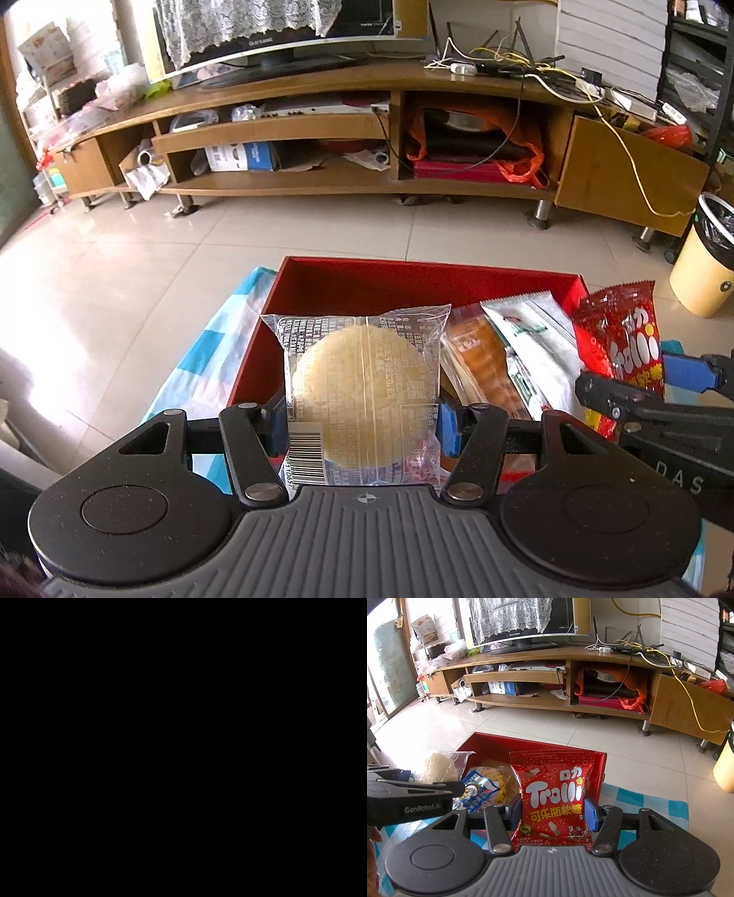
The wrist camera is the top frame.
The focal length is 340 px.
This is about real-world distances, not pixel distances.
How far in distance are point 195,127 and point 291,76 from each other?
11.59 inches

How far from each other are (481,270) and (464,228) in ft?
2.059

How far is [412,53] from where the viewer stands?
828 millimetres

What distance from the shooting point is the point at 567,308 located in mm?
297

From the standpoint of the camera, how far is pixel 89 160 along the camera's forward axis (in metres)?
0.931

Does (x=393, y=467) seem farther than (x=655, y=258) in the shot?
No

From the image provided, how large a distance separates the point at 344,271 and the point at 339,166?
2.245 feet

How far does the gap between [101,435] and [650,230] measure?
152.3 cm

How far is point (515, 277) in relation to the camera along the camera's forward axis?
0.959ft

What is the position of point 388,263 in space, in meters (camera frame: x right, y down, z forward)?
(0.018, -0.042, 0.301)

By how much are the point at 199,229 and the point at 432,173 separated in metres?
0.711

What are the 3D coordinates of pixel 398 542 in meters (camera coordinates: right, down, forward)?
(0.005, 0.038, 0.047)

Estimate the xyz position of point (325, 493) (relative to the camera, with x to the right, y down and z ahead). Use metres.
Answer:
(-0.008, 0.035, 0.060)

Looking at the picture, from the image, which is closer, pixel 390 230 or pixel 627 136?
pixel 627 136

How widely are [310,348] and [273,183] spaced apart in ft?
2.772

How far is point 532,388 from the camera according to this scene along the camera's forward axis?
0.735 ft

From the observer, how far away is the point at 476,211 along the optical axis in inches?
36.13

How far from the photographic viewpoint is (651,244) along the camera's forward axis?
2.655 feet

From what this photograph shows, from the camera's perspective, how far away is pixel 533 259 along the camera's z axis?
78.7 centimetres

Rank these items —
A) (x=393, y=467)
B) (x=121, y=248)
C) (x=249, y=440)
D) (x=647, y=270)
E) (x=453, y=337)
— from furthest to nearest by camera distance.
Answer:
(x=121, y=248) → (x=647, y=270) → (x=453, y=337) → (x=393, y=467) → (x=249, y=440)

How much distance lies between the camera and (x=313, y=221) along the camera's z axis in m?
0.925

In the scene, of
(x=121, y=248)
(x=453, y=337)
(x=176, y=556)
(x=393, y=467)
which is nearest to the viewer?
(x=176, y=556)

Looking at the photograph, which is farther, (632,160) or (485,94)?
(485,94)
